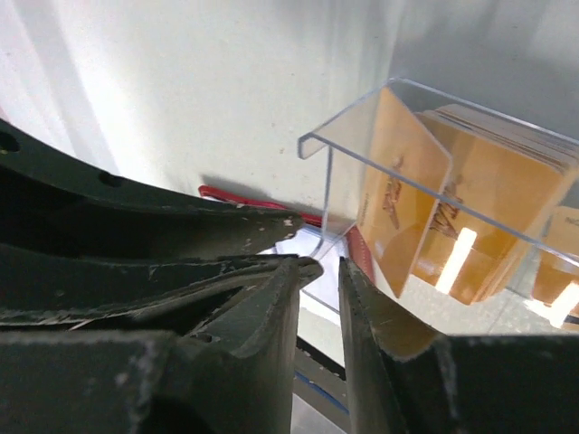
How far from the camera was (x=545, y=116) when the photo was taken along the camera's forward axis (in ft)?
0.44

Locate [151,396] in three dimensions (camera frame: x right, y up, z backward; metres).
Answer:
(-0.011, -0.014, -0.032)

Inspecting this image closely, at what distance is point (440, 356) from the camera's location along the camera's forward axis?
0.114ft

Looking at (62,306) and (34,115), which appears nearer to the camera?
(62,306)

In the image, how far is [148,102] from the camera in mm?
313

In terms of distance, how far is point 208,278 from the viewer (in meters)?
0.13

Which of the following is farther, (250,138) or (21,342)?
(250,138)

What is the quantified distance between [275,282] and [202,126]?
198mm

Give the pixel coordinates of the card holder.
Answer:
(358, 251)

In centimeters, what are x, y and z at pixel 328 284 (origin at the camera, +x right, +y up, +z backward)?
(2.9, -4.9, -28.0)

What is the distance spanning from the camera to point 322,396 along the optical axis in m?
0.43

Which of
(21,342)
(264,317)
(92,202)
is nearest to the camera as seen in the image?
(21,342)

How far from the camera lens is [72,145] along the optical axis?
48.8cm

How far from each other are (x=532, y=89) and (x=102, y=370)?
15.4 cm

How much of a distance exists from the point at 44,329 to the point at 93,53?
29.2 cm

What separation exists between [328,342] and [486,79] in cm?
27.5

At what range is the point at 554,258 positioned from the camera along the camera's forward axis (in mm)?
155

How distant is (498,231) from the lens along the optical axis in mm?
148
